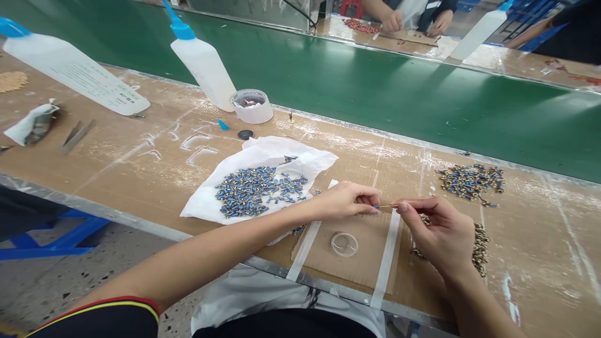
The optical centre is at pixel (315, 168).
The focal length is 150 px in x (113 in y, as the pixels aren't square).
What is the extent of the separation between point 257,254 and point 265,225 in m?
0.09

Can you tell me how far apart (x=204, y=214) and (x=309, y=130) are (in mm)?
305

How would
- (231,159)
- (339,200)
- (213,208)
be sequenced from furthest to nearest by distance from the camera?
(231,159), (213,208), (339,200)

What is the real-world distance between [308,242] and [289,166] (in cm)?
17.9

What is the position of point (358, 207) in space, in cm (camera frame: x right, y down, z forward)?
(6.7, 8.2, 23.4)

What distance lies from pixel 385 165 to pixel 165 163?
0.46 m

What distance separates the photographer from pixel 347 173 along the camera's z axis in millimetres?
317

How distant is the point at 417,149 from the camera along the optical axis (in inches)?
14.36

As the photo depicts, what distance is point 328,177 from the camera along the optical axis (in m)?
0.31

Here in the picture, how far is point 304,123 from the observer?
1.246 ft

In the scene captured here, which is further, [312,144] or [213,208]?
[312,144]

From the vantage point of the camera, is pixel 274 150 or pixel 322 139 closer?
pixel 274 150

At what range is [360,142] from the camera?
0.36 metres

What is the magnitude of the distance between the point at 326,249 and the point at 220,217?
0.618 ft

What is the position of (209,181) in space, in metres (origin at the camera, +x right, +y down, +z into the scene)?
(-0.193, 0.031, 0.270)

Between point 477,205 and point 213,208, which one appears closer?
point 213,208

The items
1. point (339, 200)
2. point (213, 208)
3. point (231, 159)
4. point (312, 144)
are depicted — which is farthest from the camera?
point (312, 144)

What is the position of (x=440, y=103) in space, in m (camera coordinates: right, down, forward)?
(0.430, -0.299, 0.513)

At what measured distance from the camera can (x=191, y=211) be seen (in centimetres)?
24.0

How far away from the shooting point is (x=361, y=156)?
13.47 inches

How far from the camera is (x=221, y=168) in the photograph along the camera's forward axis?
280 millimetres

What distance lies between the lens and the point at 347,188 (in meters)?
0.23

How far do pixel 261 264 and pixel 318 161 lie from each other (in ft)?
0.78
